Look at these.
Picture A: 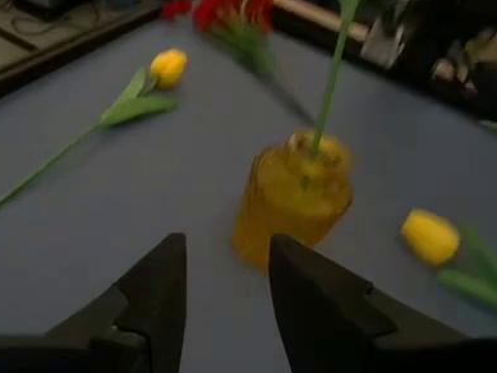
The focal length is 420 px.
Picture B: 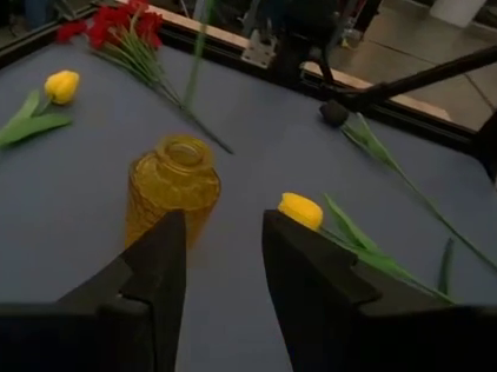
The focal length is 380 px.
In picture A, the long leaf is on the left.
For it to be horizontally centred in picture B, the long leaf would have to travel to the right.
